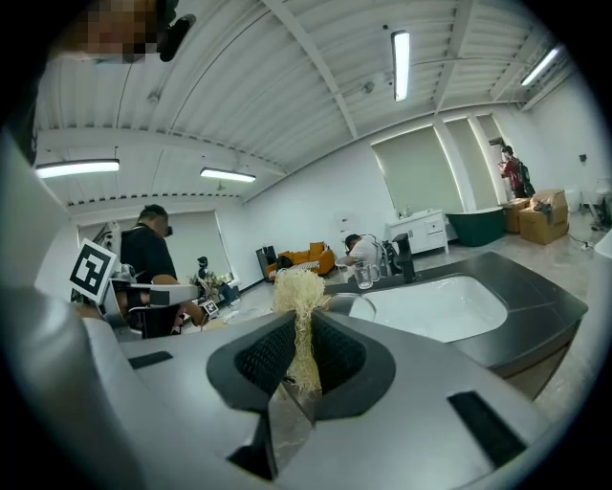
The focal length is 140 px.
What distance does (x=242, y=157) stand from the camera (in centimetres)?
237.8

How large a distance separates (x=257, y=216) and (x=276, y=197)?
93.8cm

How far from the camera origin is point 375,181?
277.7cm

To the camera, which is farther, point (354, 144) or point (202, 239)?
point (202, 239)

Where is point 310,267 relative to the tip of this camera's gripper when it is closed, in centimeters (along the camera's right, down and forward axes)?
(10.2, 50.7, 301.8)

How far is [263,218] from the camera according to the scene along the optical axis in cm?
426.8

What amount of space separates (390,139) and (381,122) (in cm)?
41.2

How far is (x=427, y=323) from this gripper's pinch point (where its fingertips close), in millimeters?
395

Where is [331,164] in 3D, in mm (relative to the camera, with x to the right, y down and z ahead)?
(596, -1828, 3122)

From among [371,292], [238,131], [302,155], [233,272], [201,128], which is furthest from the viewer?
[233,272]

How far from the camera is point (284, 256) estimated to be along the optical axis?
3675mm

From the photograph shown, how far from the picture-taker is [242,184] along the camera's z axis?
3.74 metres

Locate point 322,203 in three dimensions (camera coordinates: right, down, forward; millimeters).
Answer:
(402, -924, 3373)

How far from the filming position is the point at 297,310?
10.5 centimetres

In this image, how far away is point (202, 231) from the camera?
136.28 inches

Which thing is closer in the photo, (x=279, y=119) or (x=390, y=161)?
(x=279, y=119)

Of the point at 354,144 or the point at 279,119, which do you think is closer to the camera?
the point at 279,119

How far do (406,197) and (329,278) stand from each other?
93.39 inches

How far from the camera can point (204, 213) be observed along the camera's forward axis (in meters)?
3.58

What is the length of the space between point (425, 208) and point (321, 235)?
239.6cm

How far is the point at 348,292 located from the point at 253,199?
4.44 metres

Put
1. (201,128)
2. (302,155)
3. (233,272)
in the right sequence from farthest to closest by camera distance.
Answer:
(233,272), (302,155), (201,128)

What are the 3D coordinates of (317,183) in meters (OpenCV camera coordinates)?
(0.290, -1.421, 3.341)

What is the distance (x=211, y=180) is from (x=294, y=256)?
2.83m

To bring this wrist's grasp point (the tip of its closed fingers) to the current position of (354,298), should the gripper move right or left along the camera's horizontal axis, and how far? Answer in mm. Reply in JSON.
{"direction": "right", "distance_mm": 193}

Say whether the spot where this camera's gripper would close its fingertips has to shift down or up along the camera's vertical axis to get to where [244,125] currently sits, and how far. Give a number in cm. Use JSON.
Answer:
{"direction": "up", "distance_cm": 182.9}

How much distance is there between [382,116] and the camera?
219.1 cm
